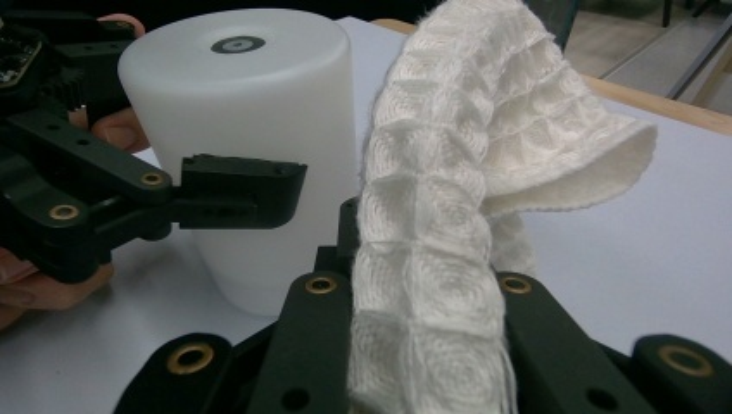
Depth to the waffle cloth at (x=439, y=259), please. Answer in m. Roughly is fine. From the lens, the waffle cloth at (x=439, y=259) is about 0.07m away.
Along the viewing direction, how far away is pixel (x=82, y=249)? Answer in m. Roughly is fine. The z-distance from the camera to pixel (x=82, y=249) is 0.11m.
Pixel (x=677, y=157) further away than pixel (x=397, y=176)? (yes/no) yes
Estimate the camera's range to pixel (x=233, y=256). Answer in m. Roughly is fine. Measured from the camera, pixel (x=233, y=256) is 0.17m away.
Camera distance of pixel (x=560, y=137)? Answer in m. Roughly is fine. Relative to the camera, pixel (x=560, y=137) sits at a depth of 0.13m.
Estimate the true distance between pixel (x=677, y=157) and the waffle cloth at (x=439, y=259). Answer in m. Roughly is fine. The distance separating pixel (x=677, y=157) and the waffle cloth at (x=439, y=259) is roughly 0.31m.
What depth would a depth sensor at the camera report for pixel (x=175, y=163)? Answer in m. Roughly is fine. In this image, the depth of pixel (x=175, y=163) is roughly 0.14m.
